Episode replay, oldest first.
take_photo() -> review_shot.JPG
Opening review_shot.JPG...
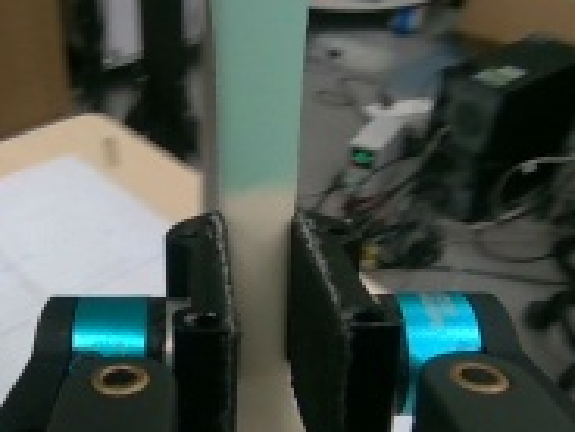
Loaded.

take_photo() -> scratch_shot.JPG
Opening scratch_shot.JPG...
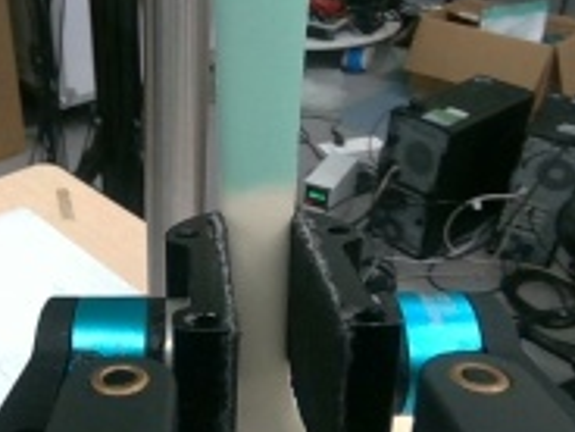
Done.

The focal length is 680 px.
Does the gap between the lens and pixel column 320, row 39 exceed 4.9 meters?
No
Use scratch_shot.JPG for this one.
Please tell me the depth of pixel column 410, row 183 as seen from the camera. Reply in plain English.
The camera's distance to pixel column 410, row 183 comes out to 1.69 meters.
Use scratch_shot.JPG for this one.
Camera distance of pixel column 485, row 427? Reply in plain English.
The depth at pixel column 485, row 427 is 0.06 meters.
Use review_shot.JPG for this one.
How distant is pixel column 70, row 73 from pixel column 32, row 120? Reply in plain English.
distance from pixel column 32, row 120 to pixel column 70, row 73 is roughly 0.21 meters
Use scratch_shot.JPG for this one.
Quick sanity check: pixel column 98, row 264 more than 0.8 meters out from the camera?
No
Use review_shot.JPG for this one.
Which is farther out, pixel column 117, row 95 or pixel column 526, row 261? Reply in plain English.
Between pixel column 117, row 95 and pixel column 526, row 261, the greater distance from the camera belongs to pixel column 117, row 95.
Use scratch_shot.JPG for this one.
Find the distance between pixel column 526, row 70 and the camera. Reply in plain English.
Pixel column 526, row 70 is at a depth of 2.38 meters.
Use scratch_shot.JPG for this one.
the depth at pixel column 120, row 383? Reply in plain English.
Measured from the camera, pixel column 120, row 383 is 0.06 meters away.
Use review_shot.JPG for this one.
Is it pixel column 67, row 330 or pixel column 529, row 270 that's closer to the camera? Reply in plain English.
The nearer to the camera, of pixel column 67, row 330 and pixel column 529, row 270, is pixel column 67, row 330.
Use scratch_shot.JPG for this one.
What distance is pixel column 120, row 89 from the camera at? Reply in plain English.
The distance from the camera to pixel column 120, row 89 is 1.39 meters.
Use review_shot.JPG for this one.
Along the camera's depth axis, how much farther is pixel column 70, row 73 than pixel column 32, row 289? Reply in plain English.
The distance from the camera to pixel column 70, row 73 minus the distance to pixel column 32, row 289 comes out to 1.67 meters.
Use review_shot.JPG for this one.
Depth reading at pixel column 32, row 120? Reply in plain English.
The estimated depth of pixel column 32, row 120 from the camera is 2.07 meters.
